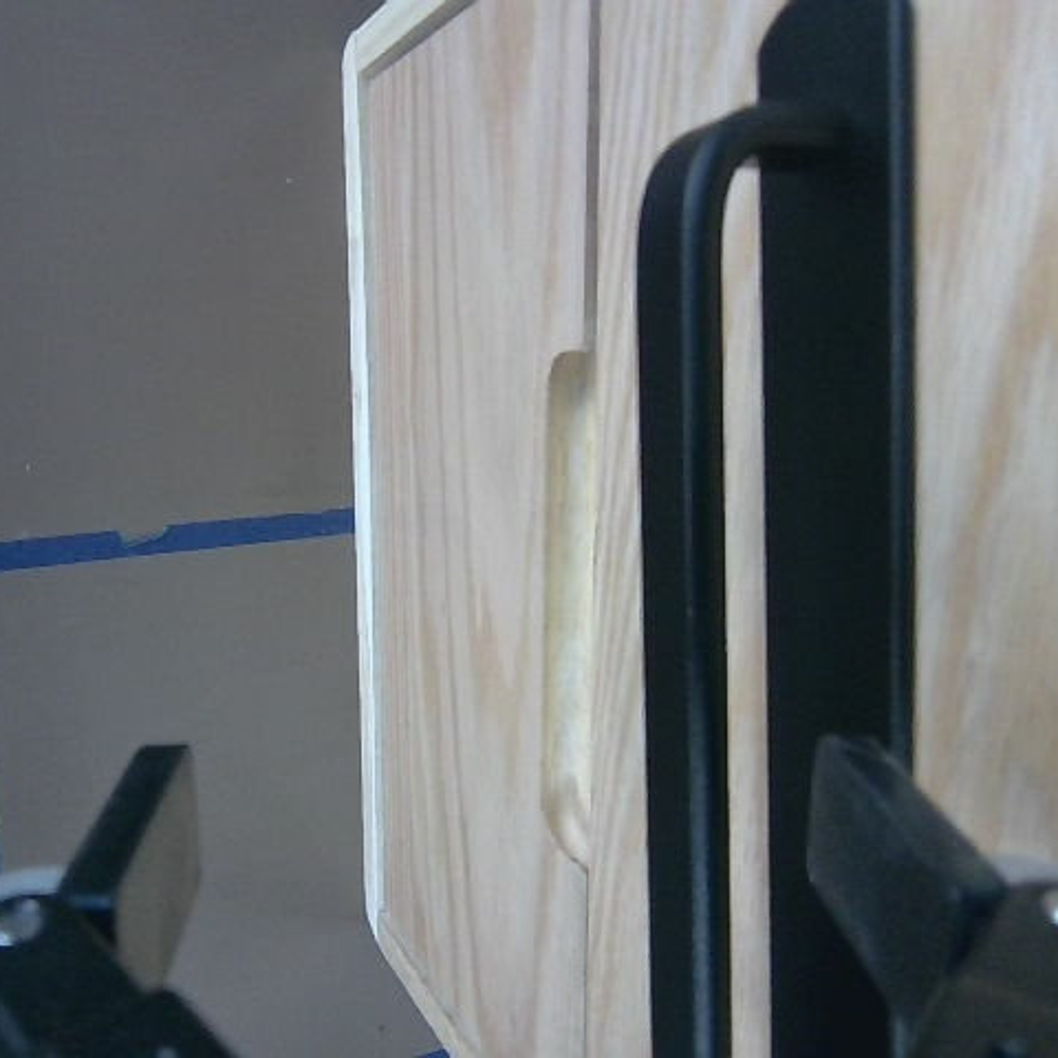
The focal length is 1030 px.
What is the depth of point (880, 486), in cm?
14.9
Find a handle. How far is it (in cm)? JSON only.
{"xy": [829, 126], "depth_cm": 14.9}
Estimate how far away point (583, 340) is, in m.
0.232
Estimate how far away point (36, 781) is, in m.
0.358
